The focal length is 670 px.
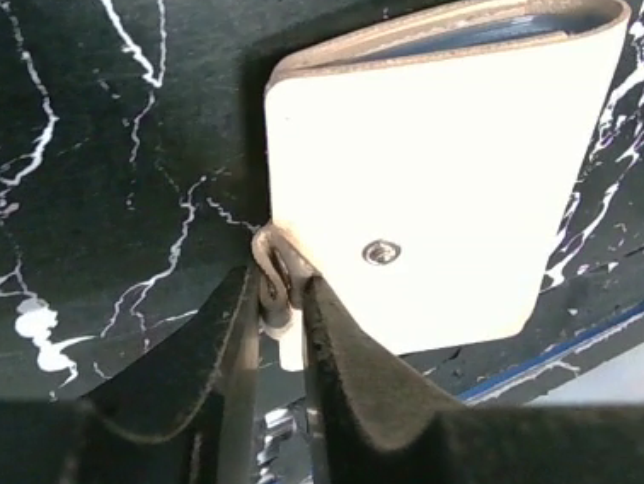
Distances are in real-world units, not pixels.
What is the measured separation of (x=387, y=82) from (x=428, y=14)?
0.017m

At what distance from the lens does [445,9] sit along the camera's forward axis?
0.413 ft

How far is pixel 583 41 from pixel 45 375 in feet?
0.446

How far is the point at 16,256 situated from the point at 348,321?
65 millimetres

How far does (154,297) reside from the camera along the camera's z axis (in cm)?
15.4

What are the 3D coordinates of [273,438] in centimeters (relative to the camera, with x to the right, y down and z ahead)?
(-1.9, 7.3, 25.5)

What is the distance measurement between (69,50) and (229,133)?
0.122 ft

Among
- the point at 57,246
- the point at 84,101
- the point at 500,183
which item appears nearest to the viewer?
the point at 84,101

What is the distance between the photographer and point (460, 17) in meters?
0.126

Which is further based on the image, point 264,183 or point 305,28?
point 264,183

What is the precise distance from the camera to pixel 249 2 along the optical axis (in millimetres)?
110

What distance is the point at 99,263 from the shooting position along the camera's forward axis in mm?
137

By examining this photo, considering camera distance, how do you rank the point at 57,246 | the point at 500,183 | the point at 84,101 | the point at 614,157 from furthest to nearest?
the point at 614,157, the point at 500,183, the point at 57,246, the point at 84,101

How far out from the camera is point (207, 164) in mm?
132

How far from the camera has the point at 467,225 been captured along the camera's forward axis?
15.7 cm

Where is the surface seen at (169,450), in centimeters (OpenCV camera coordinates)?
(-1.0, 1.3, 4.4)

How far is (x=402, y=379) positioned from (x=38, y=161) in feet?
0.233

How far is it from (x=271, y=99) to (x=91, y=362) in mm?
84

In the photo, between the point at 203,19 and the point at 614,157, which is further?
the point at 614,157

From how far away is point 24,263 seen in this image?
0.415 ft

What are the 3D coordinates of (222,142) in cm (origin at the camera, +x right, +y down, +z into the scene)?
(-2.0, -2.0, 13.0)

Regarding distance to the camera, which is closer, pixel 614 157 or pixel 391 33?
pixel 391 33

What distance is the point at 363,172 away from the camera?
0.446 ft
